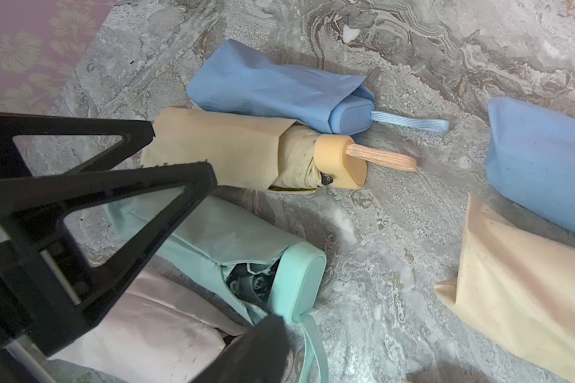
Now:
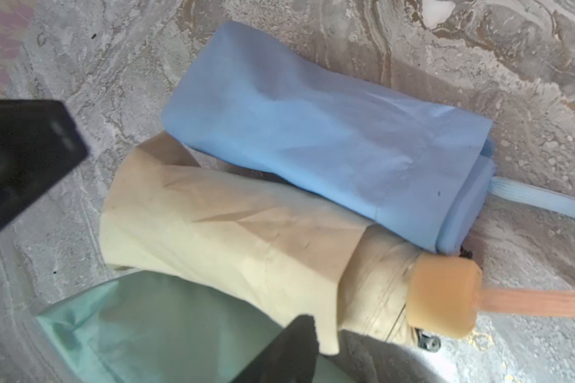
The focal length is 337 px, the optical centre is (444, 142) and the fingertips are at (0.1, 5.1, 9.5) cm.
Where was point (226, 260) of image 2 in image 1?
[221, 139]
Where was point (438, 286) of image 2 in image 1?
[329, 142]
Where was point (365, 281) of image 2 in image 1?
[294, 146]
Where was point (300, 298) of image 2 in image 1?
[258, 147]
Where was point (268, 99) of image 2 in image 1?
[251, 69]
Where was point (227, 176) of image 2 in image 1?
[224, 112]
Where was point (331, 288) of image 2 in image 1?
[275, 139]
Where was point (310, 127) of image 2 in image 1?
[271, 79]
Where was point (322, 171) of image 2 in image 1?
[275, 96]
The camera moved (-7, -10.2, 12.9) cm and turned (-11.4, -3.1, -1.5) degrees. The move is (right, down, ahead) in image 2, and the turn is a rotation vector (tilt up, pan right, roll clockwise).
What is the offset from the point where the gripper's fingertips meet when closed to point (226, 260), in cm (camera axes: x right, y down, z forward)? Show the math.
Same point in image 1: (221, 139)
Lens distortion: small
Without the rotation = (221, 139) rotated by (11.4, 3.1, 1.5) degrees = (243, 67)
Disparity in y = 67 − 260 = -193 px
Pixels from centre = 67 − 142 = -75 px
Depth = (focal length × move down − pixels from centre × move ahead) / disparity = (337 × (-10.2) − (-75) × 12.9) / (-193) = (-3437.4 − (-967.5)) / (-193) = -2469.9 / (-193) = 12.8 cm
Right of the camera ≈ -8.3 cm
Down from the camera ≈ 4.2 cm
Offset = (right, down, depth) − fingertips = (-8.3, 4.2, 12.8) − (0.1, 5.1, 9.5) = (-8.4, -0.9, 3.3) cm
Would the fingertips close on that exact spot? no
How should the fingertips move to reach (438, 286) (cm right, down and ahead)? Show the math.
Same point in image 1: (329, 142)
Lens distortion: small
Without the rotation = (329, 142) rotated by (11.4, 3.1, 1.5) degrees = (348, 72)
Disparity in y = 72 − 286 = -214 px
Pixels from centre = 72 − 142 = -70 px
Depth = (focal length × move down − pixels from centre × move ahead) / disparity = (337 × (-10.2) − (-70) × 12.9) / (-214) = (-3437.4 − (-903)) / (-214) = -2534.4 / (-214) = 11.8 cm
Right of the camera ≈ -0.2 cm
Down from the camera ≈ 4.7 cm
Offset = (right, down, depth) − fingertips = (-0.2, 4.7, 11.8) − (0.1, 5.1, 9.5) = (-0.3, -0.4, 2.3) cm
Would the fingertips close on that exact spot? no
